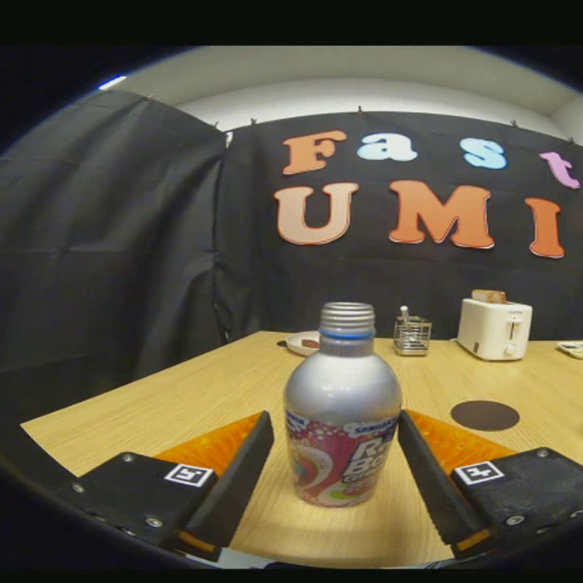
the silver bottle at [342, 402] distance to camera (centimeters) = 12.4
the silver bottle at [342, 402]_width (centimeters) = 6.0
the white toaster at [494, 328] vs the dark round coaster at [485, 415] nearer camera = dark round coaster
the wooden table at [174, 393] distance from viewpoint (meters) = 0.352
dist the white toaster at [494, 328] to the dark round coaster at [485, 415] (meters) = 0.279
